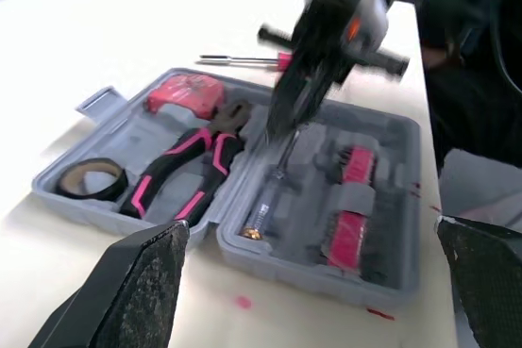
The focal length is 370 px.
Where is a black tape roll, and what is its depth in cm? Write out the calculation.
Pixel: (72, 177)
Edges: (58, 179), (126, 179)
Apparent span = 126 − 58 = 68 px
Physical span ≈ 4.6 cm
Distance from the camera = focal length × physical span / apparent span = 370 × 4.6 / 68 = 25.0 cm
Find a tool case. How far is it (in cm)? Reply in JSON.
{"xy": [130, 135], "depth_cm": 29.9}
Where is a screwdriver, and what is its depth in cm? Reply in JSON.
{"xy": [254, 229], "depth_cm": 23.0}
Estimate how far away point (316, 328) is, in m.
0.203
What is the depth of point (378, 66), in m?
0.238
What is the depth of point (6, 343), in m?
0.183
